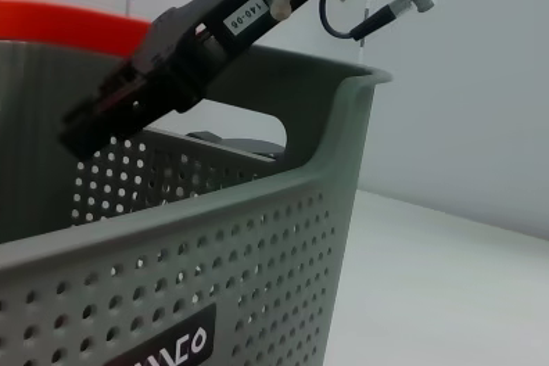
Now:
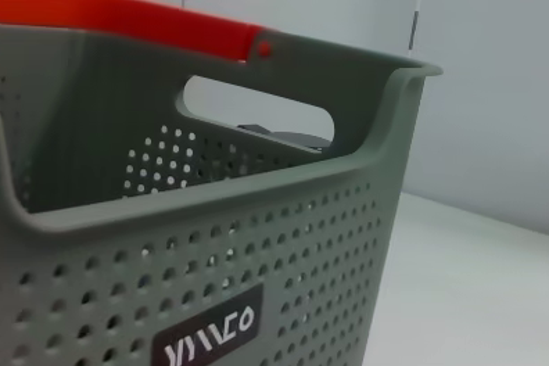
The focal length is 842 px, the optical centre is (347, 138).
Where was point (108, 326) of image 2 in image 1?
[53, 359]
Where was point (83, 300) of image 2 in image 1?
[26, 335]
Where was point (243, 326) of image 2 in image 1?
[195, 348]
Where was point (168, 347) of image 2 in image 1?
out of view
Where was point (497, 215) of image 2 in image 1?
[453, 210]
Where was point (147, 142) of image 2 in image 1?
[96, 154]
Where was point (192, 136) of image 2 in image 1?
[141, 147]
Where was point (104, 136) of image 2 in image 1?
[51, 149]
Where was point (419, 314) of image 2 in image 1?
[378, 315]
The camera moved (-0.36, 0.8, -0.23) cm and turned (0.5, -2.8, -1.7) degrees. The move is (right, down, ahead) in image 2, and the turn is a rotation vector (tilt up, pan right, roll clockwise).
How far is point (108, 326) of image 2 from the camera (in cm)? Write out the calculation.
In image 1: (53, 359)
Lens distortion: small
With the camera's turn undone = (53, 359) rotated by (-0.5, 2.8, 1.7) degrees = (91, 355)
Disparity in y = 355 - 326 = 29 px
Pixels from centre = 355 - 138 = 217 px
Depth = (focal length × move down - pixels from centre × move ahead) / disparity = (842 × 0.8 - 217 × (-0.23)) / 29 = (673.6 - (-49.91)) / 29 = 723.51 / 29 = 24.9 cm
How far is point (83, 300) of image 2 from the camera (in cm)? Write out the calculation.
In image 1: (26, 335)
Lens distortion: small
With the camera's turn undone = (26, 335) rotated by (-0.5, 2.8, 1.7) degrees = (66, 330)
Disparity in y = 330 - 300 = 30 px
Pixels from centre = 330 - 138 = 192 px
Depth = (focal length × move down - pixels from centre × move ahead) / disparity = (842 × 0.8 - 192 × (-0.23)) / 30 = (673.6 - (-44.16)) / 30 = 717.76 / 30 = 23.9 cm
